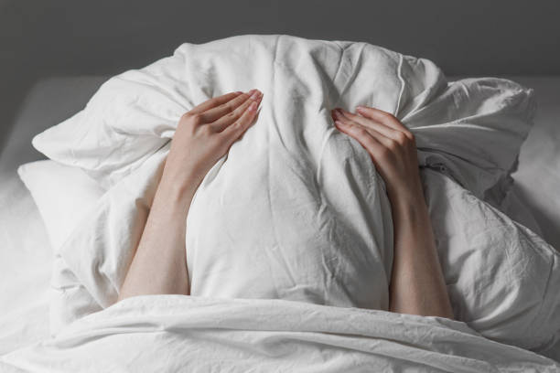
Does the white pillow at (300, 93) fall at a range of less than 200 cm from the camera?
yes
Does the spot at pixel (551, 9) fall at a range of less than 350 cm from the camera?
yes
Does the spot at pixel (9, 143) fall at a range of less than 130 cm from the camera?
no
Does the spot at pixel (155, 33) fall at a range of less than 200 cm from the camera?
no
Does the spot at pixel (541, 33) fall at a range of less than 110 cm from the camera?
no
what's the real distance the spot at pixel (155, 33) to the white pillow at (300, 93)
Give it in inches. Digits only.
33.9
